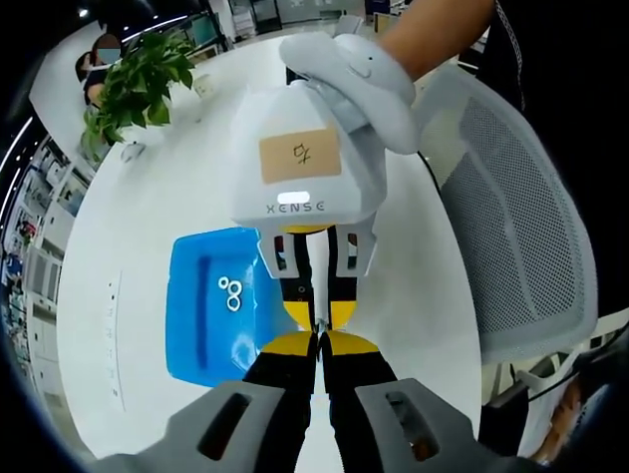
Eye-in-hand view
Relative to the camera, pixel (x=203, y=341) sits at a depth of 8.4 in.
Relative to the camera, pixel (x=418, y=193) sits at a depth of 10.7 in.
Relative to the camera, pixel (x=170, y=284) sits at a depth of 7.8 in.
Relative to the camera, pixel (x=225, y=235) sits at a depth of 8.7 in.
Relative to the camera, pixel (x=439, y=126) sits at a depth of 11.4 in.
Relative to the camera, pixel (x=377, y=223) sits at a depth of 10.2 in.
